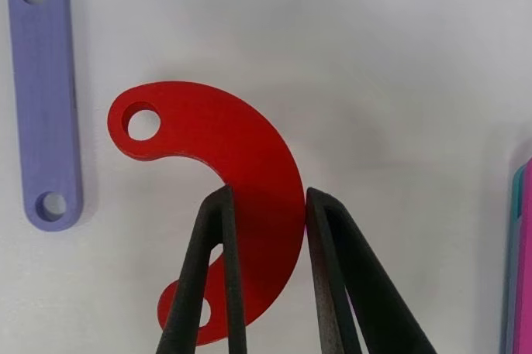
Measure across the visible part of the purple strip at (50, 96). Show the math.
Actual size ≈ 2.0 cm
Opposite edges: (14, 99), (76, 95)
Apparent size = √((76 − 14)² + (99 − 95)²) = 62 px
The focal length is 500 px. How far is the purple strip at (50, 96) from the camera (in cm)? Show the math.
Depth = focal length × actual size ÷ apparent size = 500 × 2.0 ÷ 62 = 16.1 cm
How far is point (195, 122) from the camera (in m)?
0.144
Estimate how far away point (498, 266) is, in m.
0.175
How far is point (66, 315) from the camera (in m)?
0.173
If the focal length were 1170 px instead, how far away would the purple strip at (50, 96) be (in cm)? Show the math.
Depth = focal length × actual size ÷ apparent size = 1170 × 2.0 ÷ 62 = 37.7 cm
